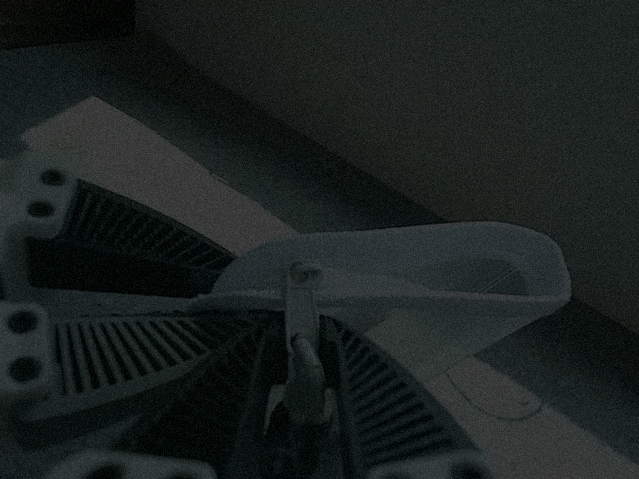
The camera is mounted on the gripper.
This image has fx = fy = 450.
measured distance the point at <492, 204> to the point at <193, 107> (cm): 38.9
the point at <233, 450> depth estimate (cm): 8.2
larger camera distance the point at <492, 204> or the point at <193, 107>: point at <193, 107>
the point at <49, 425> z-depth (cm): 10.2
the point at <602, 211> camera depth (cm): 44.4
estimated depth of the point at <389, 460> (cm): 7.9
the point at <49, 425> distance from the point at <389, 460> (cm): 7.7
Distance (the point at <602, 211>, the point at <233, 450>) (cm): 46.5
